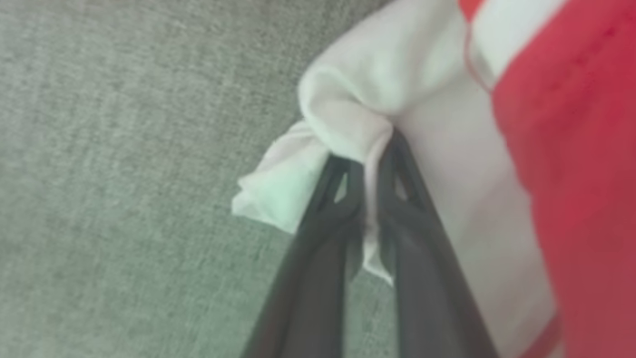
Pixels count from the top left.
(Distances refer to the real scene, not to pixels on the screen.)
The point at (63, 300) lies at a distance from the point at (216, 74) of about 67 mm.
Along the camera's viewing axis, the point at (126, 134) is 100 mm out.
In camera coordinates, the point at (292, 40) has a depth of 88 mm.
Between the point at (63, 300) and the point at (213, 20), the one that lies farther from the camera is the point at (63, 300).
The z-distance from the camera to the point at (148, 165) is 102 mm.
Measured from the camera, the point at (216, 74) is 93 mm away.
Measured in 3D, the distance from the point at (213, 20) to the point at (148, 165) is 35 mm.
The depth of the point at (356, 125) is 88 mm.
